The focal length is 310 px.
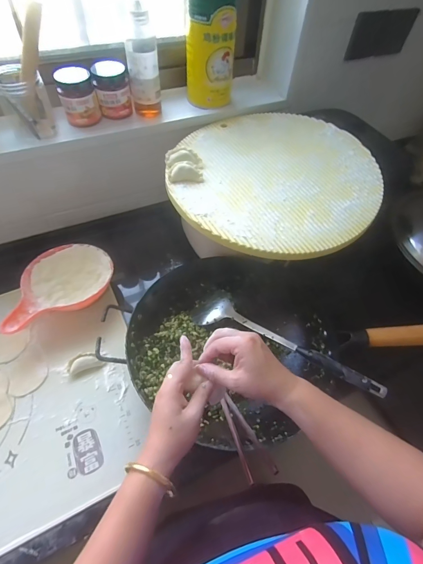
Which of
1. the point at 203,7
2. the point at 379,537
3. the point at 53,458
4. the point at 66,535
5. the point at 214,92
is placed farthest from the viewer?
the point at 214,92

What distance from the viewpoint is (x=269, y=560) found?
0.727 feet

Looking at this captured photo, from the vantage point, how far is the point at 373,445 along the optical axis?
321mm

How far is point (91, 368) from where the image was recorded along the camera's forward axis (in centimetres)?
57.0

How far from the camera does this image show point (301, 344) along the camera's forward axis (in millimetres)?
579

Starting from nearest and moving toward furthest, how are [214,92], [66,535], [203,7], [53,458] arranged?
[66,535]
[53,458]
[203,7]
[214,92]

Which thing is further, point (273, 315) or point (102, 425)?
point (273, 315)

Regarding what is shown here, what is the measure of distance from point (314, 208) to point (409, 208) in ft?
1.105

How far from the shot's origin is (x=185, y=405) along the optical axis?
0.354 metres

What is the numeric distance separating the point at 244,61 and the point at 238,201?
454 millimetres

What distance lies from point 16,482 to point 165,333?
12.16 inches

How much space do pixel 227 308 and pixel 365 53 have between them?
0.699 metres

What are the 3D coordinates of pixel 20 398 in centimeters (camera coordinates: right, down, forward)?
(-32.9, 20.1, 53.8)

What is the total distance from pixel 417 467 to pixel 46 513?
48.5cm

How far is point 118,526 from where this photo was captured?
29.2 centimetres

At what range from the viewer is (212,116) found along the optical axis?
688mm

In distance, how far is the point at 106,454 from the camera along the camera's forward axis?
49.6cm

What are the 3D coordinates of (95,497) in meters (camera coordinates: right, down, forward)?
(-0.173, 0.320, 0.463)

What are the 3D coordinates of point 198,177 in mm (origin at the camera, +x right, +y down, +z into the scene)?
(-24, -192, 574)

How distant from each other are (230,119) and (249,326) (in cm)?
46.9

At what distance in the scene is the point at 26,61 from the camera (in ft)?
1.754

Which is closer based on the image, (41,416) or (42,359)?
(41,416)

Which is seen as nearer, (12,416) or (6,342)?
(12,416)
